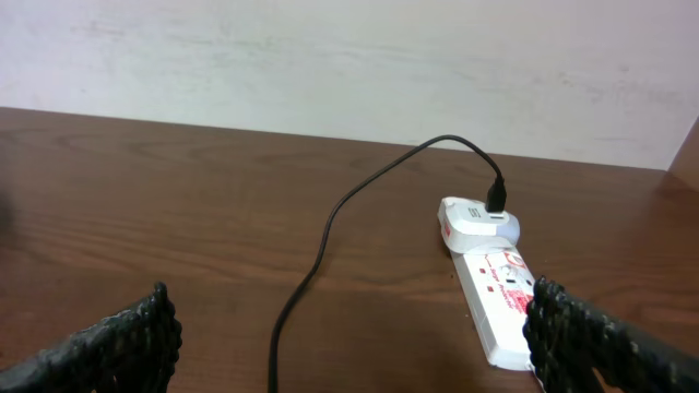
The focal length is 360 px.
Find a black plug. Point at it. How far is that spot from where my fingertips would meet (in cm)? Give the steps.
Where the fingertips would meet: at (345, 325), depth: about 9.5 cm
Black plug: at (496, 192), depth: about 33.9 cm
Ahead = object depth - fingertip depth = 33.9 - 9.5 = 24.4 cm
Right of the fingertips: about 14.4 cm
Down from the fingertips: about -3.7 cm
Distance = sqrt(ahead^2 + right^2 + down^2) = sqrt(24.4^2 + 14.4^2 + (-3.7)^2) = 28.6 cm
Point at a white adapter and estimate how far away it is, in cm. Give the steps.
Position in the image: (478, 233)
Opposite edges: (473, 201), (518, 369)
Apparent size = sqrt((518 - 473)^2 + (369 - 201)^2) = 174 px
True size: about 15.3 cm
Depth = focal length * true size / apparent size = 360 * 15.3 / 174 = 31.7 cm
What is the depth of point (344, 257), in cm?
36.0
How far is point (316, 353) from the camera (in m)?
0.266
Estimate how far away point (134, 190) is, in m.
0.433
